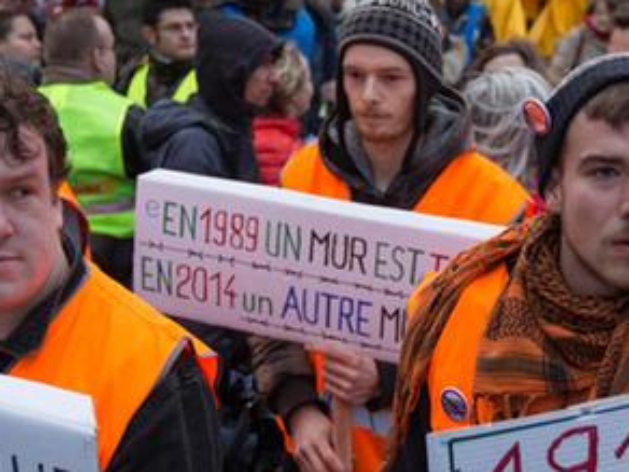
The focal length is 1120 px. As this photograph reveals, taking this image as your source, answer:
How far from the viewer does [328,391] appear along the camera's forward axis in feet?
9.28

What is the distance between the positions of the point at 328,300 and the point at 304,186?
64 centimetres

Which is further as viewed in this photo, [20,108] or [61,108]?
[61,108]

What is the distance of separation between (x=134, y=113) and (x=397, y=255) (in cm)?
216

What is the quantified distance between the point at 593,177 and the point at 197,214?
1.18 metres

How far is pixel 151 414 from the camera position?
1793mm

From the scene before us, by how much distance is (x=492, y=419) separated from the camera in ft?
5.97

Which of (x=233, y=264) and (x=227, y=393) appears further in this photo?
(x=227, y=393)

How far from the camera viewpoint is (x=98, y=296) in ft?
6.41

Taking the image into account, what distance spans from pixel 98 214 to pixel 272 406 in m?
1.64

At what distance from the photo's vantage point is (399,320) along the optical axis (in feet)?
8.34

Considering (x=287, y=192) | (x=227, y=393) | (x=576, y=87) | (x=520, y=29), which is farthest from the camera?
(x=520, y=29)

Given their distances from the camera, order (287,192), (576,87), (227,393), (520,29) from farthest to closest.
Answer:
(520,29) → (227,393) → (287,192) → (576,87)

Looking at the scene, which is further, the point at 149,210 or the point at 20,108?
the point at 149,210

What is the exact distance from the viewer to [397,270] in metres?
2.51

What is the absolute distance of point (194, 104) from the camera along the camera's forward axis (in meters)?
4.41

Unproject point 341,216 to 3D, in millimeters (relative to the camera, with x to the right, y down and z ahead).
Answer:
(62, -44, 2578)

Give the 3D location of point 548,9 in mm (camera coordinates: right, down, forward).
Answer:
(2074, -2001, 9994)

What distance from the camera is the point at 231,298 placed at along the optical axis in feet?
9.02

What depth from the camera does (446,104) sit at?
127 inches

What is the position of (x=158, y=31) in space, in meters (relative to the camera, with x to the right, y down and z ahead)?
(-0.80, -1.05, 5.83)

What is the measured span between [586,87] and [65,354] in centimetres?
97

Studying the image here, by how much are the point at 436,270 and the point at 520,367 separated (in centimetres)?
73
